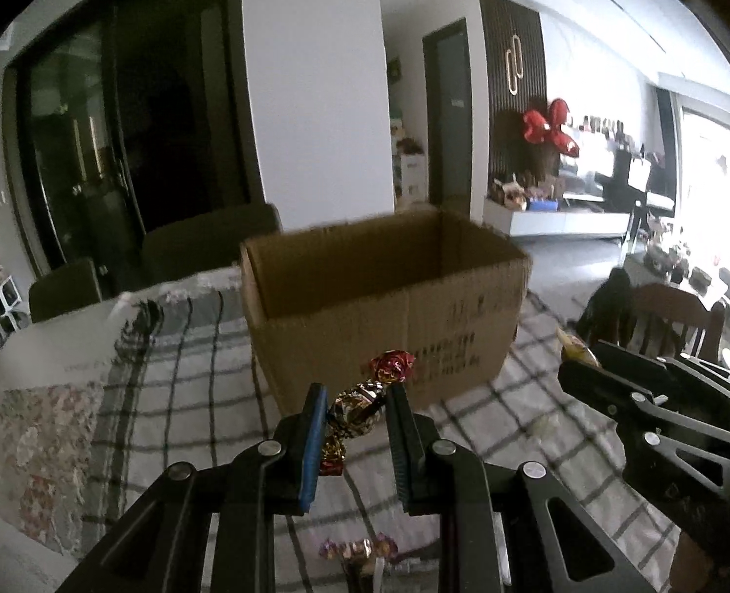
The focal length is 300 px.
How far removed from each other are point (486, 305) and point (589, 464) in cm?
19.9

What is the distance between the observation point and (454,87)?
2.39 meters

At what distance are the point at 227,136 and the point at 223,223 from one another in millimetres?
846

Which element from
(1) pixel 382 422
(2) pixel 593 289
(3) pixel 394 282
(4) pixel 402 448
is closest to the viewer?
(4) pixel 402 448

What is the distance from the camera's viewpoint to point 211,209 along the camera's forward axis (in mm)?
1370

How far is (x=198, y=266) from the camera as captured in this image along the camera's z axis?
2.034ft

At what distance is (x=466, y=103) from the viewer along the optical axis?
91.04 inches

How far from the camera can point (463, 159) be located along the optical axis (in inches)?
105.13

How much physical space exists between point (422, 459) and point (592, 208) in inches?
130.00

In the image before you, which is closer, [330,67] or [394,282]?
[394,282]

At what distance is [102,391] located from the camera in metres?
0.30

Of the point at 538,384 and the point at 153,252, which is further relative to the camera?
the point at 153,252

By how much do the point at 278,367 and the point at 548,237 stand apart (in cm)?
268.2

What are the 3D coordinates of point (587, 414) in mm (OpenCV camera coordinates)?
(247, 124, 245)

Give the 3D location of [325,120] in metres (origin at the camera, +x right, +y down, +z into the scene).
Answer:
(-0.163, -0.766, 1.136)

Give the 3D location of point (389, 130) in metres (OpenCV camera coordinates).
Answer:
(0.114, -0.761, 1.227)

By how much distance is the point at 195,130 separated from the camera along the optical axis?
1.14m

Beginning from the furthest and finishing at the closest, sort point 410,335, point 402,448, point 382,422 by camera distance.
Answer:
1. point 382,422
2. point 410,335
3. point 402,448

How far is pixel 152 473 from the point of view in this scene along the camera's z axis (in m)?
0.21

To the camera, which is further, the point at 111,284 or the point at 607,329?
the point at 111,284

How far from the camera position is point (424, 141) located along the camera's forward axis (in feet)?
10.45

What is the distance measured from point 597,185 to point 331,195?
3.05 metres

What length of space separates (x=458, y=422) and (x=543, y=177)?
2.69 metres
